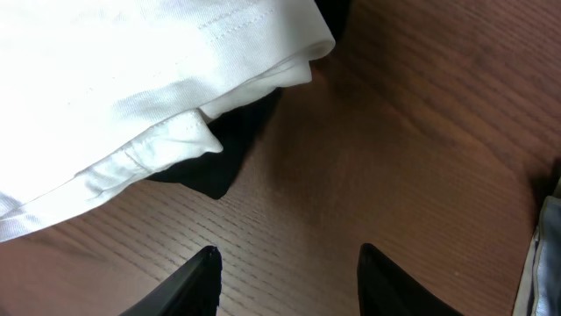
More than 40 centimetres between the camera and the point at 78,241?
No
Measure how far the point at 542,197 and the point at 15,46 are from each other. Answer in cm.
32.0 centimetres
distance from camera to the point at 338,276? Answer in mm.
203 millimetres
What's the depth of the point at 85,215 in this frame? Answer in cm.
19.5 centimetres
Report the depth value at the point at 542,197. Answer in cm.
21.3 centimetres
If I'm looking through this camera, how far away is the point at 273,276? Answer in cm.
20.1 centimetres
